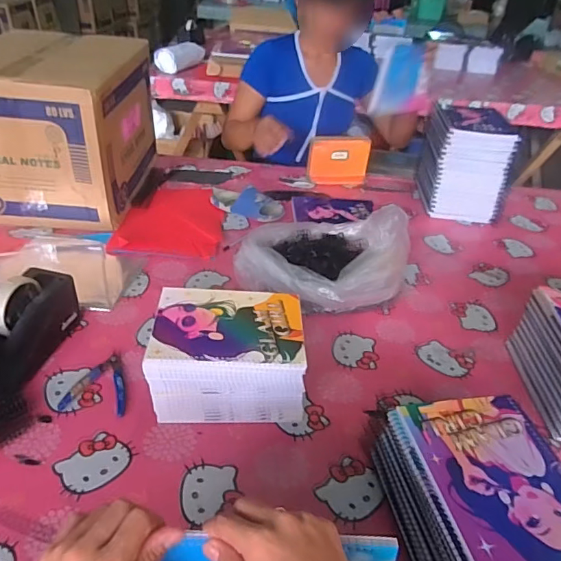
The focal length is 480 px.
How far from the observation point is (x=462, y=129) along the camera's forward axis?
1163 millimetres

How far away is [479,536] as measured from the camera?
444 millimetres

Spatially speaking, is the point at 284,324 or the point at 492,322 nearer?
the point at 284,324

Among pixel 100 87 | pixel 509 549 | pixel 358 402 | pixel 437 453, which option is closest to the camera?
pixel 509 549

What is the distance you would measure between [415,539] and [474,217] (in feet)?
2.902

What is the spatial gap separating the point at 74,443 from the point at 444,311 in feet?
2.175

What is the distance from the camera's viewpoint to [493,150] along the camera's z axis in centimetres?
113.7

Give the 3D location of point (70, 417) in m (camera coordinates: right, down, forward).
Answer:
(-0.286, 0.187, 0.633)

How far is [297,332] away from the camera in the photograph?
2.113ft

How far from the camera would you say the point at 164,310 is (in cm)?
65.3

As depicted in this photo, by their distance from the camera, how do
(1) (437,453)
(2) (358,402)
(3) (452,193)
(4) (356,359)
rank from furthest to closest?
(3) (452,193)
(4) (356,359)
(2) (358,402)
(1) (437,453)

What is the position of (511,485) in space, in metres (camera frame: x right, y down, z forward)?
(0.233, 0.210, 0.491)

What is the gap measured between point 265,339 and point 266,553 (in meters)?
0.317

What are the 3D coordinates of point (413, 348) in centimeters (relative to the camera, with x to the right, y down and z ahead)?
(22.0, 11.7, 81.3)

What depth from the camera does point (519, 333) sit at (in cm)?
80.8

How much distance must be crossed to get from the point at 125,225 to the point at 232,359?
0.570 m

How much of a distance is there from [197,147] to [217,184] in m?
1.352

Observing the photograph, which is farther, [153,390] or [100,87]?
[100,87]

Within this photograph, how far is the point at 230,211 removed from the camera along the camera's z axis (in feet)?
3.700

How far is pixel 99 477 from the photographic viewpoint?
1.860 ft

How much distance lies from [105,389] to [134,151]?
66.3 cm

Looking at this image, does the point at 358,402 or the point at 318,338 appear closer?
the point at 358,402

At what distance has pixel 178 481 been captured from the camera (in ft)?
1.883
